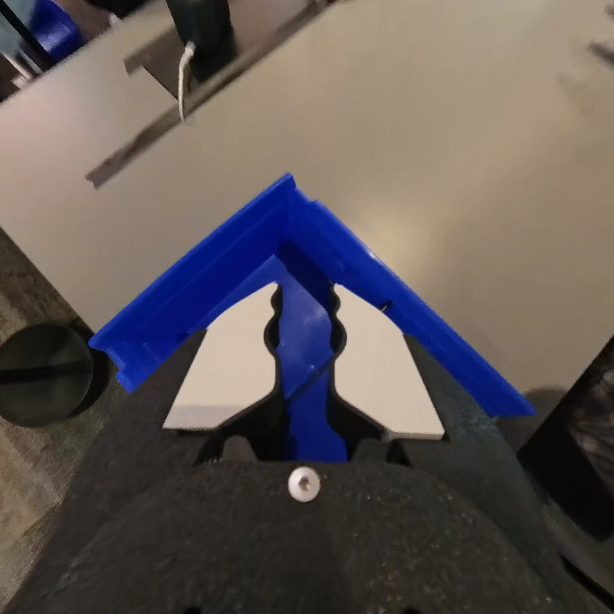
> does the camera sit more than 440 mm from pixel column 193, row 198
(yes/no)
no
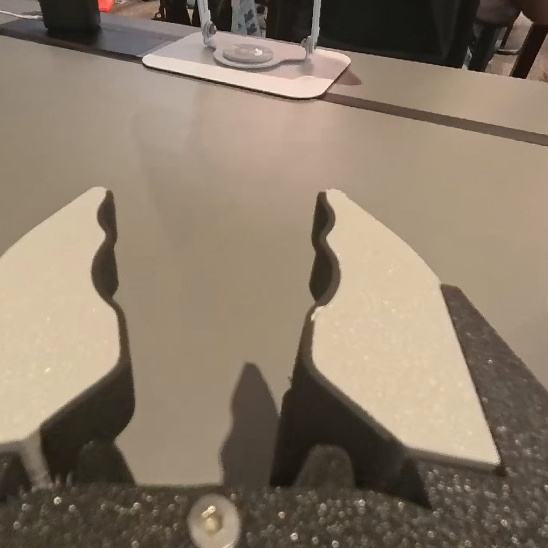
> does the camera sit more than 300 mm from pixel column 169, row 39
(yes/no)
yes
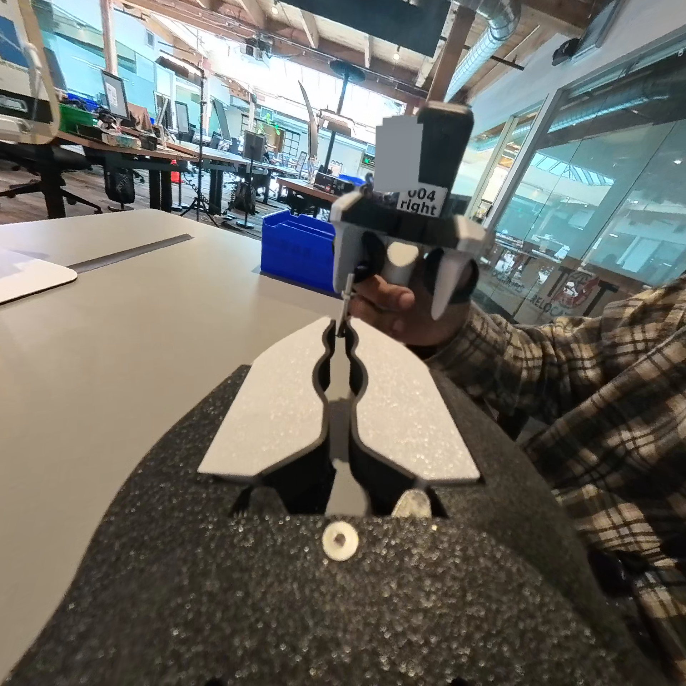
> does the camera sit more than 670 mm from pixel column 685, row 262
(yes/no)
yes
